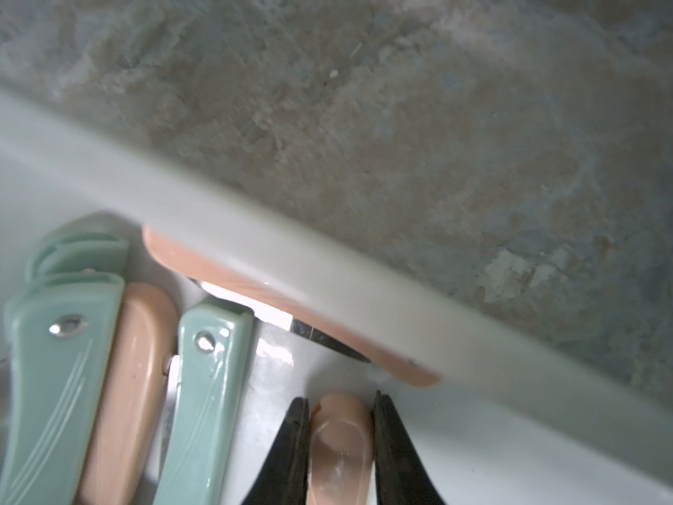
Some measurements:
**How far does the camera sit from the spot at 557,127 in centimetres?**
roughly 8.3 cm

**I'm checking: the spot at 357,226 further than 20 cm from the camera?**
no

**Guess how far the spot at 128,325 is from the lens. I need it in centimetres.**
roughly 8.9 cm

**Checking: how far is the spot at 357,226 from the spot at 557,127 in centimetres?**
roughly 6.4 cm

**How far away does the spot at 225,374 sit from the point where this was shot in centimetres?**
roughly 9.4 cm

